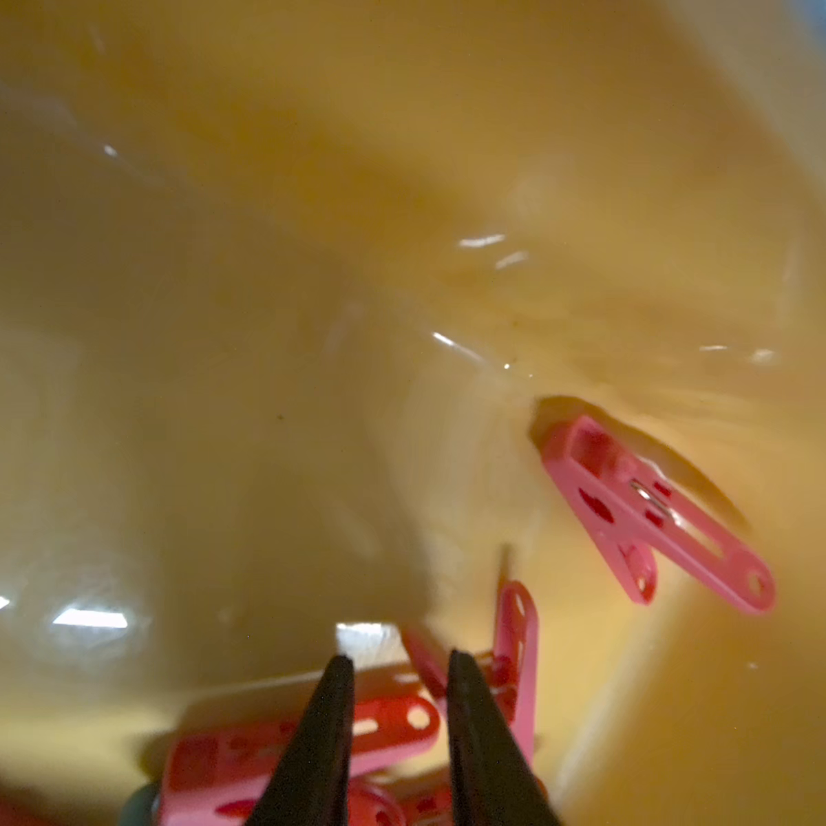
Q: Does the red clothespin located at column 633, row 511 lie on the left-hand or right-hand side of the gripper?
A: right
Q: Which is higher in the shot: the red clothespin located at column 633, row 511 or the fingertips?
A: the red clothespin located at column 633, row 511
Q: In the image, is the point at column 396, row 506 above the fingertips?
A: yes
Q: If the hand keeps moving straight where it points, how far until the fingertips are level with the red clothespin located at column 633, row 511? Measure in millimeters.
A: 14
